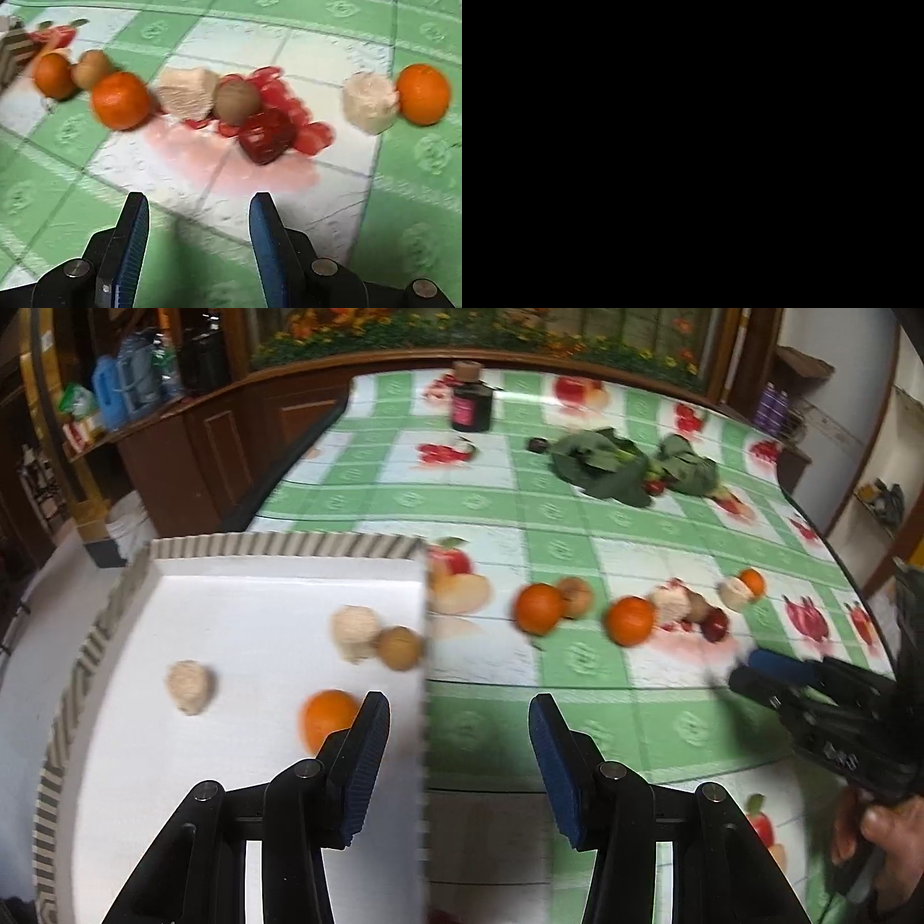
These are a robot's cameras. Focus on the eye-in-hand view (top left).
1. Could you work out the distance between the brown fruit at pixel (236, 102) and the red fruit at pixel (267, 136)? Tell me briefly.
Around 0.9 in, point to point.
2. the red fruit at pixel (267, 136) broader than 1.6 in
Nope
